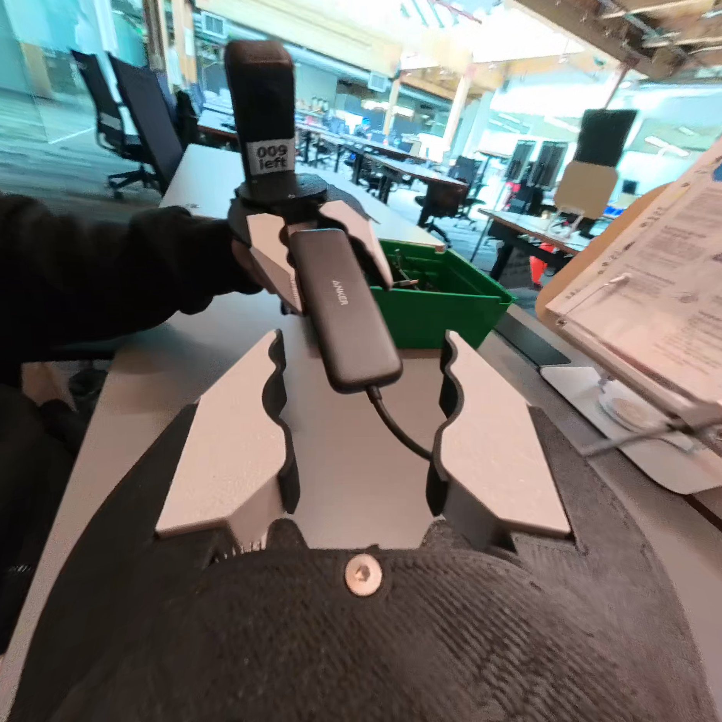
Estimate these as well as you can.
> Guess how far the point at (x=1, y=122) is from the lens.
Around 368.0 cm
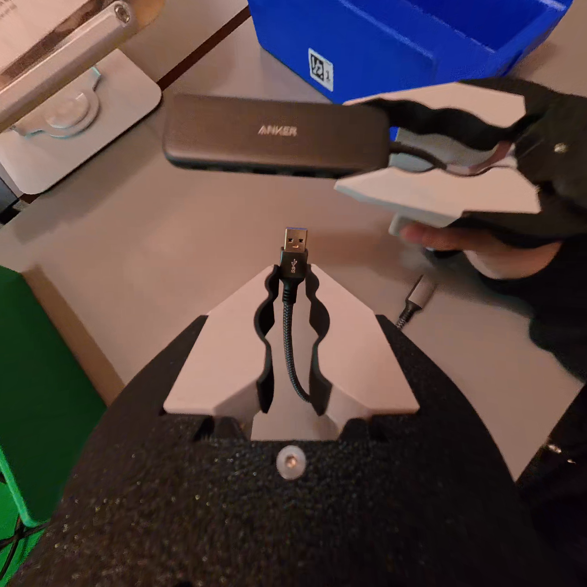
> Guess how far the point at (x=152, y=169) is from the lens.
Around 31.3 cm
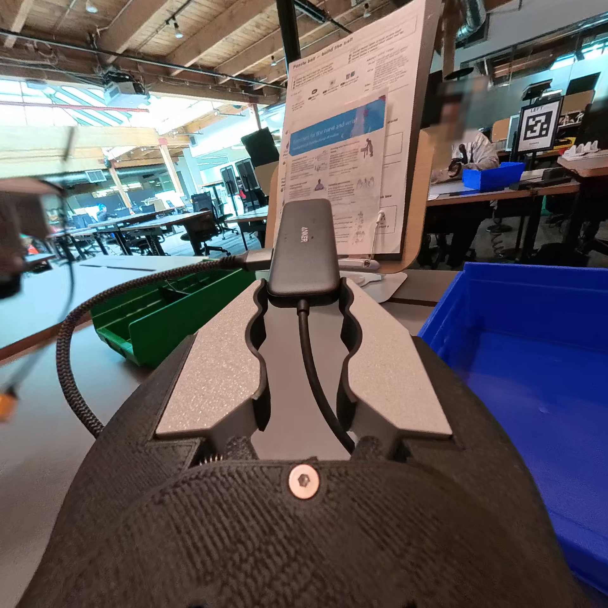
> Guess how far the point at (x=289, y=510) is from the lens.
Around 4.6 cm
